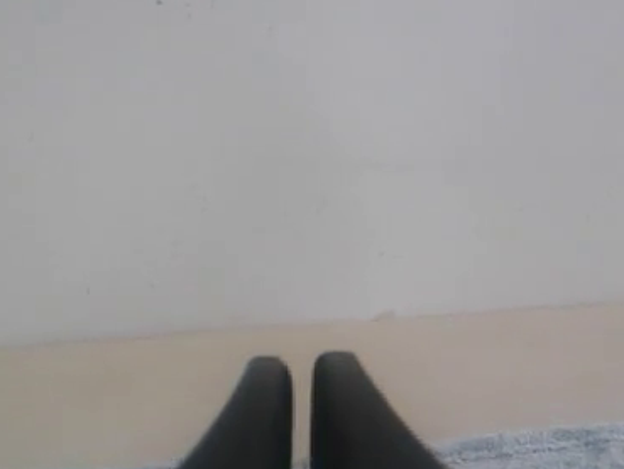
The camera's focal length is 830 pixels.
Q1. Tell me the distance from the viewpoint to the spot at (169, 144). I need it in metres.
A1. about 0.679 metres

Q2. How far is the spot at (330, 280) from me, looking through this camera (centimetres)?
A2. about 77.0 centimetres

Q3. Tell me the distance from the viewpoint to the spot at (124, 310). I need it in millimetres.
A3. about 717 millimetres

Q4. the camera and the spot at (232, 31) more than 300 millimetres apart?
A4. yes

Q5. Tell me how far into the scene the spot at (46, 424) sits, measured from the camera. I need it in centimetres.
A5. about 58.0 centimetres

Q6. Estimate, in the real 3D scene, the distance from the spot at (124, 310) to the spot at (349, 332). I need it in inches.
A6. about 8.0 inches

